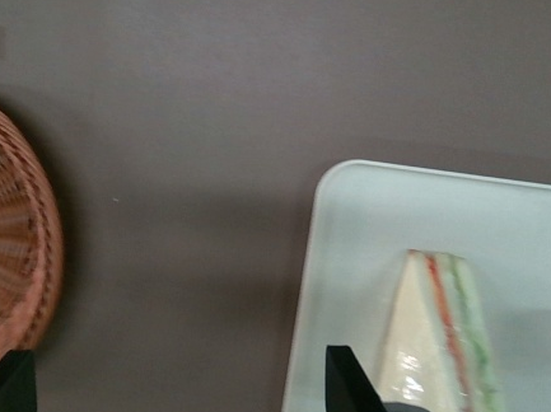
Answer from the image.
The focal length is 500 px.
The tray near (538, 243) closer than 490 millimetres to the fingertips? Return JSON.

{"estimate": true}

